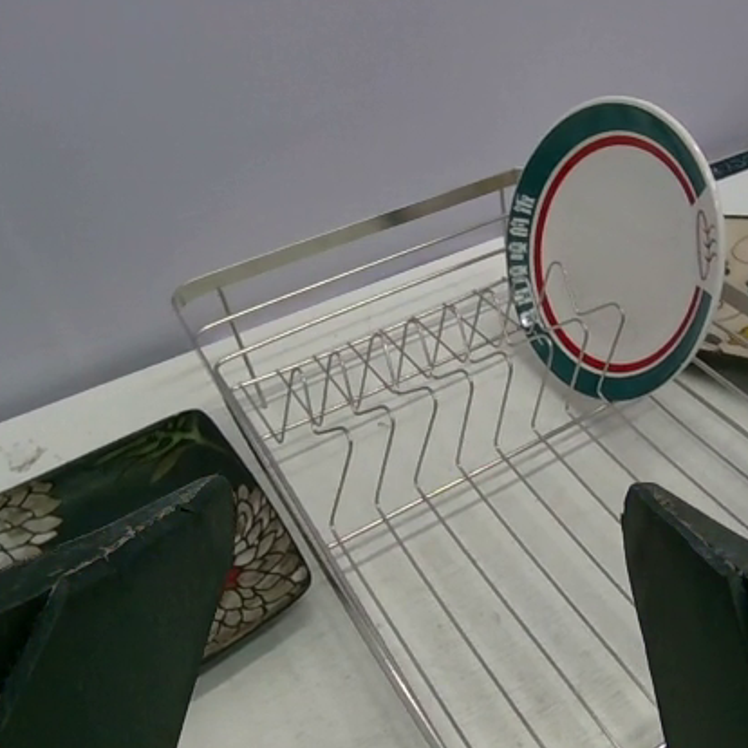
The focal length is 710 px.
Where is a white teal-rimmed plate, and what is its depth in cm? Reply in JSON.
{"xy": [615, 233], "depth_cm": 47.9}
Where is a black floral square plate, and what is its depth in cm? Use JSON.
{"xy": [17, 526], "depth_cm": 46.0}
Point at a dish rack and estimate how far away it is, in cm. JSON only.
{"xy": [447, 477], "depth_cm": 49.4}
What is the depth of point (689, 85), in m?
0.734
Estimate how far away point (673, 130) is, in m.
0.410
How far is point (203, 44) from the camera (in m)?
0.474
